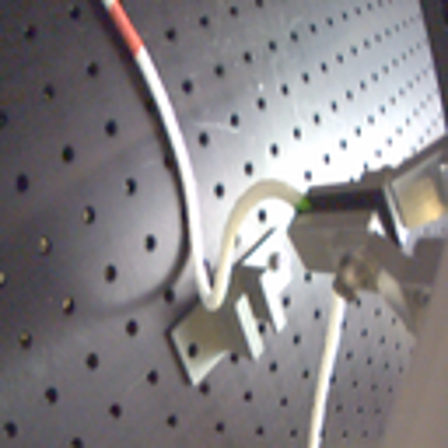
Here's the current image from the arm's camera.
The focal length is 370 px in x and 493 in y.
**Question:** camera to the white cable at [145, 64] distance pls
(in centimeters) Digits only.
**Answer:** 17.7

